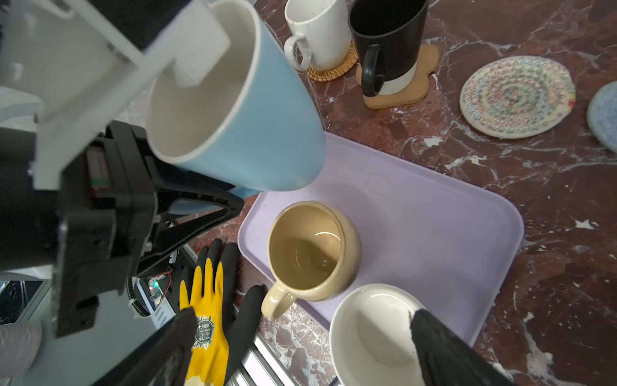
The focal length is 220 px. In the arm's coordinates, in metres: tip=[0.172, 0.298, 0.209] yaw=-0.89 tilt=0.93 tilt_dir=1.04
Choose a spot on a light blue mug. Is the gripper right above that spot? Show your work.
Light blue mug: pixel (238, 129)
Spot straight below the gripper: (354, 301)
Offset right in the image ≈ -0.012 m
Offset up in the image ≈ 0.073 m
Image right, in the arm's axes = (cos(yaw), sin(yaw)) = (cos(-0.89), sin(-0.89)) = (0.629, -0.777)
Image up, in the arm's axes = (-sin(yaw), cos(yaw)) = (0.777, 0.629)
Move = offset right × image right + offset up × image up = -0.012 × (0.629, -0.777) + 0.073 × (0.777, 0.629) = (0.049, 0.055) m
Goal = tip + move = (0.172, 0.298) + (0.049, 0.055) = (0.221, 0.353) m
Length of the move = √(0.049² + 0.055²) = 0.074 m
Lined up (within 0.02 m)? 0.074 ≥ 0.02, so no
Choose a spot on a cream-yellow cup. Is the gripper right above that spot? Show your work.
Cream-yellow cup: pixel (313, 240)
Spot straight below the gripper: (354, 301)
Offset right in the image ≈ -0.059 m
Offset up in the image ≈ 0.066 m
Image right, in the arm's axes = (cos(yaw), sin(yaw)) = (cos(-0.89), sin(-0.89)) = (0.629, -0.777)
Image up, in the arm's axes = (-sin(yaw), cos(yaw)) = (0.777, 0.629)
Move = offset right × image right + offset up × image up = -0.059 × (0.629, -0.777) + 0.066 × (0.777, 0.629) = (0.014, 0.087) m
Goal = tip + move = (0.172, 0.298) + (0.014, 0.087) = (0.186, 0.385) m
Length of the move = √(0.014² + 0.087²) = 0.088 m
Lined up (within 0.02 m)? 0.088 ≥ 0.02, so no
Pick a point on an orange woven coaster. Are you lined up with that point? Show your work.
Orange woven coaster: pixel (333, 74)
Spot straight below the gripper: (354, 301)
Offset right in the image ≈ -0.017 m
Offset up in the image ≈ 0.340 m
Image right, in the arm's axes = (cos(yaw), sin(yaw)) = (cos(-0.89), sin(-0.89)) = (0.629, -0.777)
Image up, in the arm's axes = (-sin(yaw), cos(yaw)) = (0.777, 0.629)
Move = offset right × image right + offset up × image up = -0.017 × (0.629, -0.777) + 0.340 × (0.777, 0.629) = (0.253, 0.227) m
Goal = tip + move = (0.172, 0.298) + (0.253, 0.227) = (0.425, 0.525) m
Length of the move = √(0.253² + 0.227²) = 0.340 m
Lined up (within 0.02 m)? 0.340 ≥ 0.02, so no
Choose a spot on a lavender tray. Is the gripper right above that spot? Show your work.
Lavender tray: pixel (440, 231)
Spot straight below the gripper: (354, 301)
Offset right in the image ≈ 0.090 m
Offset up in the image ≈ 0.067 m
Image right, in the arm's axes = (cos(yaw), sin(yaw)) = (cos(-0.89), sin(-0.89)) = (0.629, -0.777)
Image up, in the arm's axes = (-sin(yaw), cos(yaw)) = (0.777, 0.629)
Move = offset right × image right + offset up × image up = 0.090 × (0.629, -0.777) + 0.067 × (0.777, 0.629) = (0.109, -0.028) m
Goal = tip + move = (0.172, 0.298) + (0.109, -0.028) = (0.281, 0.270) m
Length of the move = √(0.109² + (-0.028)²) = 0.113 m
Lined up (within 0.02 m)? 0.113 ≥ 0.02, so no
